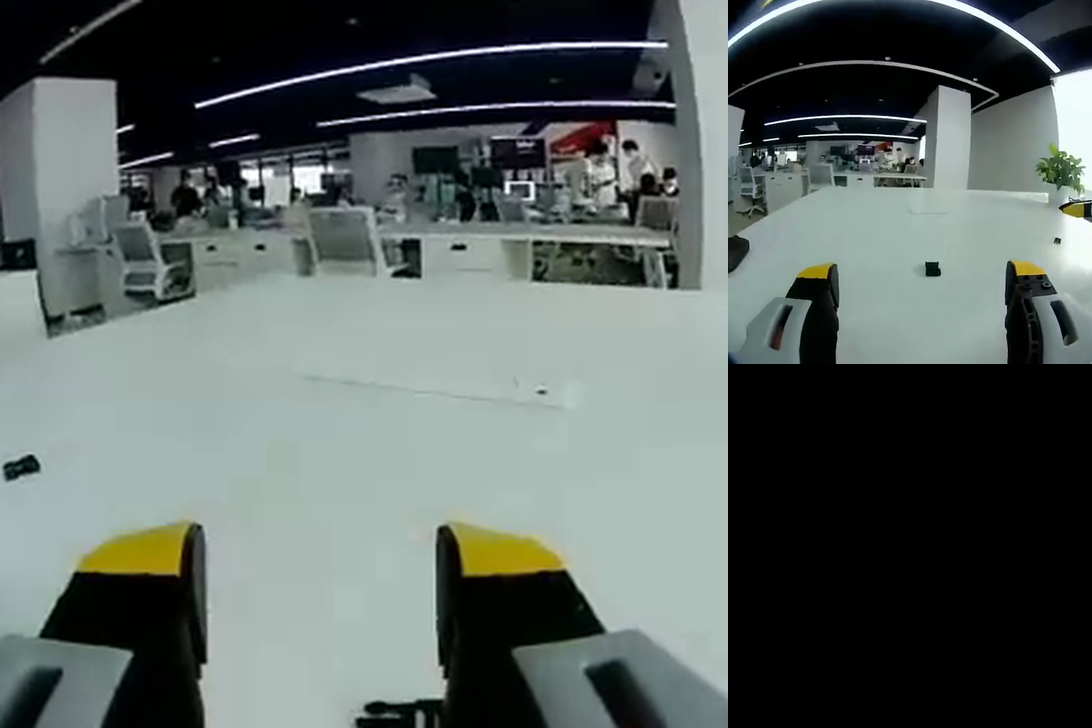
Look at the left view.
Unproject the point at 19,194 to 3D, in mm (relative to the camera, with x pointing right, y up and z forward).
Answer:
(-3410, 1633, 3892)

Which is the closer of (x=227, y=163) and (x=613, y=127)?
(x=613, y=127)

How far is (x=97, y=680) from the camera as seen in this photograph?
0.052 metres

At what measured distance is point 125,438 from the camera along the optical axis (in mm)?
383

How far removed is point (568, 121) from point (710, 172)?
2940 millimetres

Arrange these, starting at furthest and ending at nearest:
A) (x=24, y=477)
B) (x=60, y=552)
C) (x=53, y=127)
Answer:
(x=53, y=127)
(x=24, y=477)
(x=60, y=552)

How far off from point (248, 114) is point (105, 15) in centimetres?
209.2

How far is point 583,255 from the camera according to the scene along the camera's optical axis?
9.118 ft

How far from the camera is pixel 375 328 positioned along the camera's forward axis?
0.723 metres

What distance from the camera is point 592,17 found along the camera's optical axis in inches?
117.95

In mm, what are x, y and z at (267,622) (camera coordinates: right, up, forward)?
(-41, -118, 201)

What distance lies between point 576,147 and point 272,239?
3530 mm

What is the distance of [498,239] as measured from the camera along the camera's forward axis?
7.757 feet

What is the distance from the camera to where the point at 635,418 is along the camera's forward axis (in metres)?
0.397

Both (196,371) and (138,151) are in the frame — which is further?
(138,151)

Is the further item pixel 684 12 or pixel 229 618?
pixel 684 12

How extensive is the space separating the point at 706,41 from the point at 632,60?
2362mm

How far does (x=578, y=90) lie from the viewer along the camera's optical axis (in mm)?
4303

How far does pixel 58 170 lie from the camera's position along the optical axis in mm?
3947

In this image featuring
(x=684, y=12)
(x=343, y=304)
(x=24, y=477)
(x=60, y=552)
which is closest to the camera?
(x=60, y=552)

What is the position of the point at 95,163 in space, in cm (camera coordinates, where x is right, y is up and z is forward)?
(-274.8, 202.8, 429.2)

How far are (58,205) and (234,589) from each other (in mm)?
5033

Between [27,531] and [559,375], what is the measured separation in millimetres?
505
